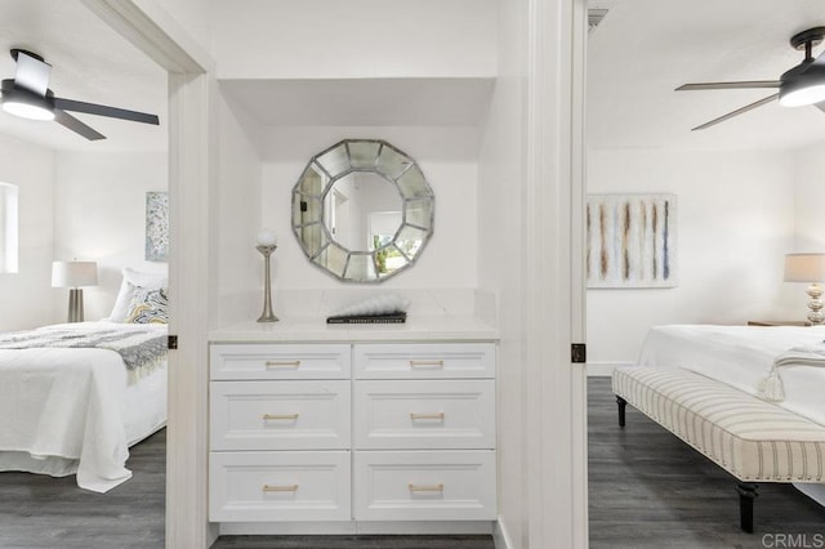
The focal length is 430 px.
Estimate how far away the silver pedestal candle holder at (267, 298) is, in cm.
218.9
